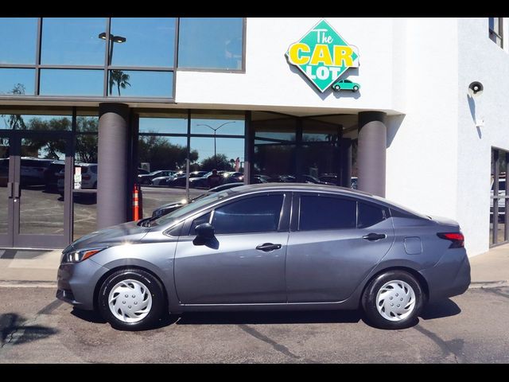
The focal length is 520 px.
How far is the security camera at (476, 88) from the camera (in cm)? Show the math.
Edge pixels: (468, 88), (483, 88)
Actual span ≈ 31.3 cm
Span in the image = 483 - 468 = 15 px
Depth = focal length · actual span / span in the image = 520 · 31.3 / 15 = 1085.1 cm
